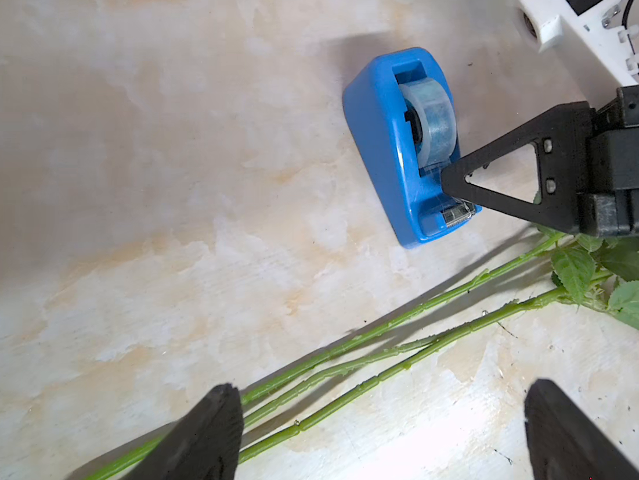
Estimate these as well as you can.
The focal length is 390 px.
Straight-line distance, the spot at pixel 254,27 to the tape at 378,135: 4.4 in.
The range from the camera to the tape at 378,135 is 9.4 in.
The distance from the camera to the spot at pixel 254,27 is 10.2 in.
